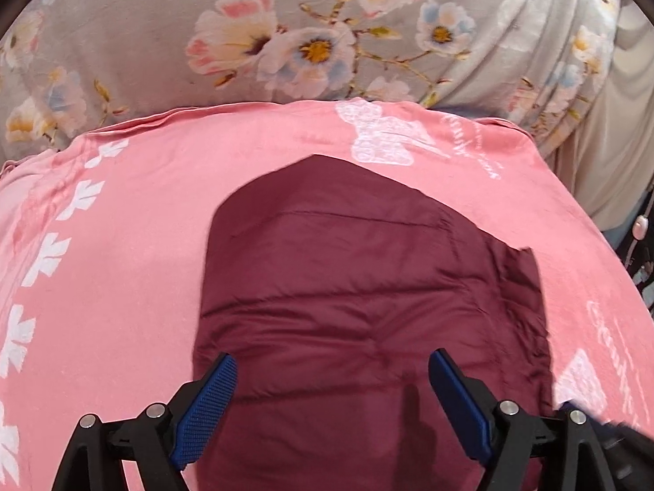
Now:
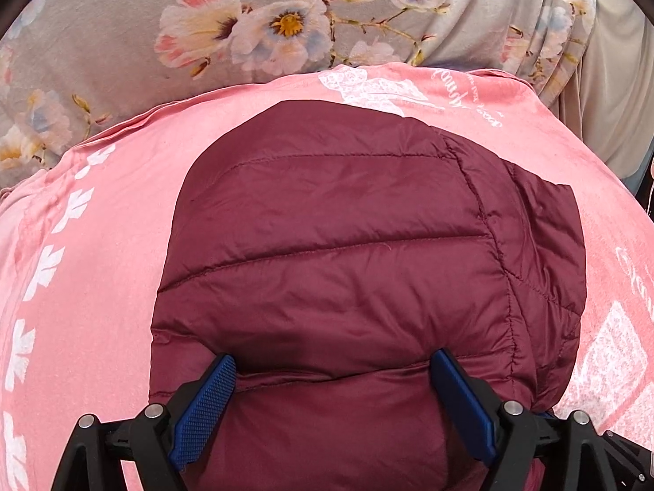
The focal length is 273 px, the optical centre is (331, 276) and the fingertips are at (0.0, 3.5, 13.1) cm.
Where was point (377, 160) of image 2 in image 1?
[391, 226]
